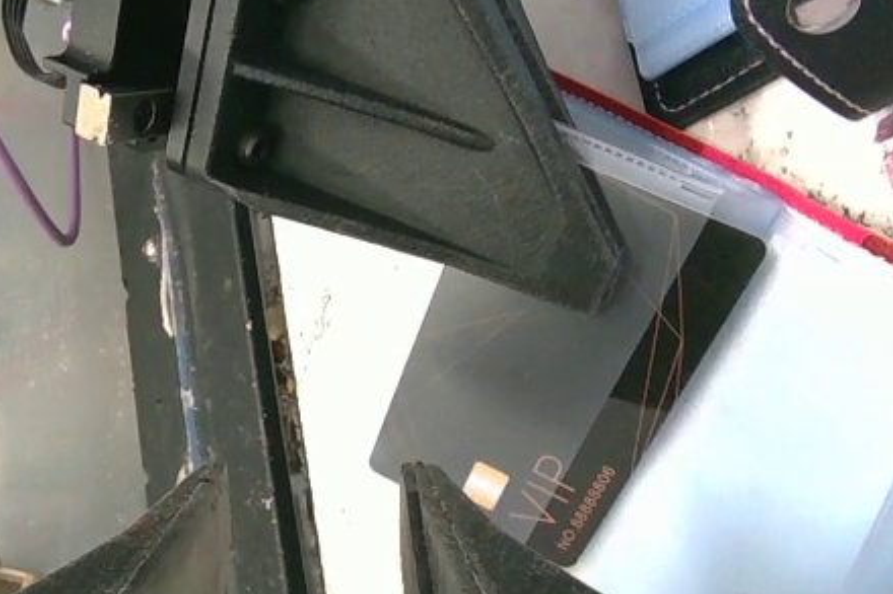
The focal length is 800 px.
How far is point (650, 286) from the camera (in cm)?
15.8
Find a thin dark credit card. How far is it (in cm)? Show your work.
Pixel: (723, 260)
Endpoints: (619, 378), (670, 409)
Apparent size = √((670 − 619)² + (409 − 378)²) = 60 px
Real size ≈ 1.2 cm
Depth = focal length × real size / apparent size = 800 × 1.2 / 60 = 16.0 cm
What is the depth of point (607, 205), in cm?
15.2
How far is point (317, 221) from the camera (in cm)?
15.3
